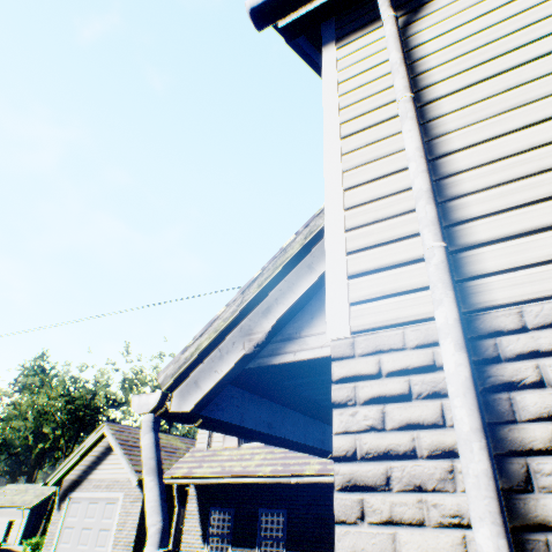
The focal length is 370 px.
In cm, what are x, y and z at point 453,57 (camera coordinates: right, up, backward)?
(121, 147, -247)

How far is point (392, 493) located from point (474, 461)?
38 cm

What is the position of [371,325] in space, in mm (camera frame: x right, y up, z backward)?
(488, -252, -1831)

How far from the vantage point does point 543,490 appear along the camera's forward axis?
3.87 ft

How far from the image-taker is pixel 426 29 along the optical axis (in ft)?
9.08

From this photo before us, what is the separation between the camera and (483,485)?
1175mm

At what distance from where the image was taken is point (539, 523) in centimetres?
114

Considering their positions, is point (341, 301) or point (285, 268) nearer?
point (341, 301)

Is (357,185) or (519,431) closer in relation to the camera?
(519,431)

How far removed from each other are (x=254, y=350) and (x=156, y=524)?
3.49 ft

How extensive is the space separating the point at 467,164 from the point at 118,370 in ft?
176

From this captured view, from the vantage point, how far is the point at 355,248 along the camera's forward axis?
2.12 meters

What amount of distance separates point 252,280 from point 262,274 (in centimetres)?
8

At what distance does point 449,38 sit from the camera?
258 cm

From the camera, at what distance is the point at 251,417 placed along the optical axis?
2.83 meters

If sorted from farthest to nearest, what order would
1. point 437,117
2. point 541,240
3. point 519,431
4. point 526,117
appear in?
point 437,117, point 526,117, point 541,240, point 519,431

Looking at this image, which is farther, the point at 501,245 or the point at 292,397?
the point at 292,397

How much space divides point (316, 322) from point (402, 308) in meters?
0.61

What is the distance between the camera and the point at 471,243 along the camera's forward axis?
176cm

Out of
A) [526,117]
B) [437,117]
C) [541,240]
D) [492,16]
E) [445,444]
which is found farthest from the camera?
[492,16]

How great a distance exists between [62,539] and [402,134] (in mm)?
20112

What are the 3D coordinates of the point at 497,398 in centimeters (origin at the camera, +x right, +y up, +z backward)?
(88, -49, -138)

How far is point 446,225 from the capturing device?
1.88 m
